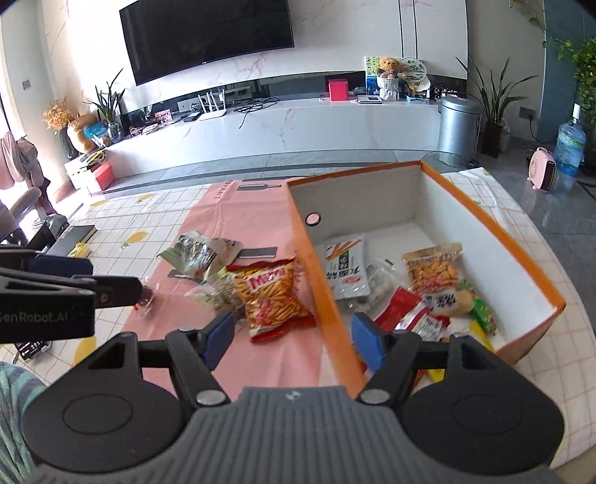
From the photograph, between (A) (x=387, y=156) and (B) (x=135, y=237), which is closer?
(B) (x=135, y=237)

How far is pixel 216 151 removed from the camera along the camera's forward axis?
176.9 centimetres

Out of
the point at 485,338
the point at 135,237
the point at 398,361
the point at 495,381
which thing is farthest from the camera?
the point at 135,237

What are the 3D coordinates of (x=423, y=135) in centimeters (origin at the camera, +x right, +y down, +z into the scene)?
(81.8, -73.8, 153.7)

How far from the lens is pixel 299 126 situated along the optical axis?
63.64 inches

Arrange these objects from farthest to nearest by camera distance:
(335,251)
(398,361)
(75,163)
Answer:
1. (75,163)
2. (335,251)
3. (398,361)

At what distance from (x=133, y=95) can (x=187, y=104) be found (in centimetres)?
51.5

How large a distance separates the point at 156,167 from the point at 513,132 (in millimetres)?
2829

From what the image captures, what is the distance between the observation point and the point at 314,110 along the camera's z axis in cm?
153.8

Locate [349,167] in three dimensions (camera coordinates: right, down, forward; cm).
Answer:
(30.3, -47.0, 150.0)

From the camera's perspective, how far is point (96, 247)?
0.526 m

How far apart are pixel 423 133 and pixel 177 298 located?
5.634 feet

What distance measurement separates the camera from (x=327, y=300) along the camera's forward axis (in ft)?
0.725

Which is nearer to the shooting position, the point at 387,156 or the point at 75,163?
the point at 387,156

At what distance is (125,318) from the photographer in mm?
365

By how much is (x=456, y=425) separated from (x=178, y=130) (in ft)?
6.647

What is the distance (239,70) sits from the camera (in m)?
1.587

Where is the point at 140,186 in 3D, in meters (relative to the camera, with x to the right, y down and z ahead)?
(-1.104, -0.462, 1.746)

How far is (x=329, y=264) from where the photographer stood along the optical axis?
37.9 centimetres

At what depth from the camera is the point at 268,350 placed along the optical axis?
0.309m

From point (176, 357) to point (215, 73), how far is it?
2055 millimetres

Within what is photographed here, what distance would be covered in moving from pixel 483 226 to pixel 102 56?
2588 millimetres

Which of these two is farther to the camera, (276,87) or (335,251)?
(276,87)
